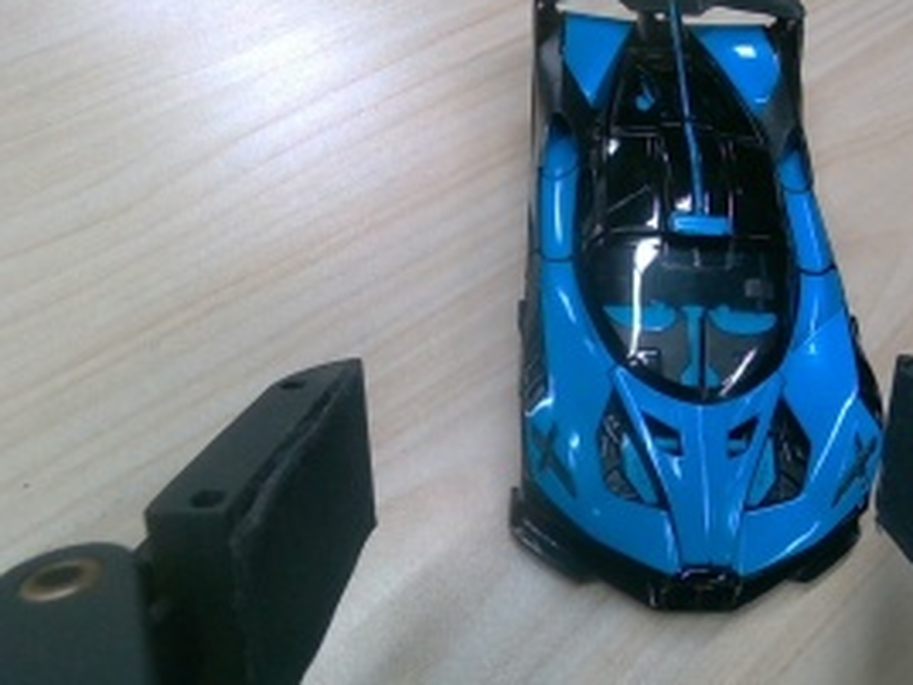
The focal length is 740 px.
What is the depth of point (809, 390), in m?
0.135
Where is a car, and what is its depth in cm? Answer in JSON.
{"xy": [703, 397], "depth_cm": 13.3}
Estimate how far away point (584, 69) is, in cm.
17.2
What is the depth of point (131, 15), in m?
0.213
